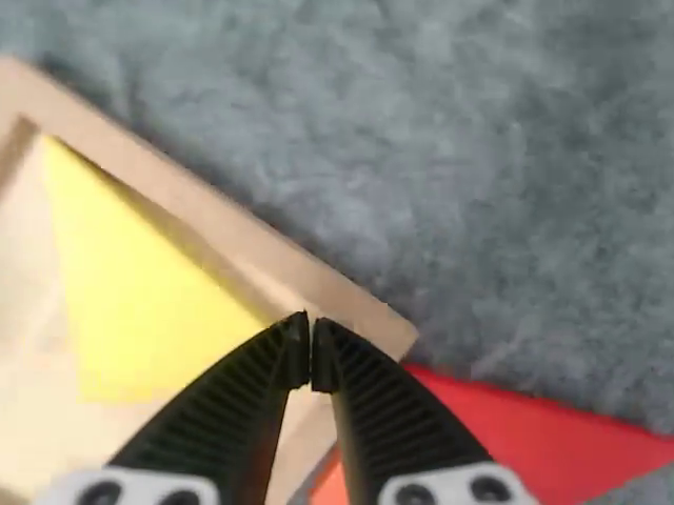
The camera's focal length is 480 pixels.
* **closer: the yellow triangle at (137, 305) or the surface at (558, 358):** yellow triangle at (137, 305)
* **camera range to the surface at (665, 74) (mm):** 129
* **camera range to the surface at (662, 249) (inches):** 5.6
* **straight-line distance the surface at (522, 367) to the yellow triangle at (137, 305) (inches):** 4.5
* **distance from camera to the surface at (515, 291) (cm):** 14.0
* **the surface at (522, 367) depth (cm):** 14.6
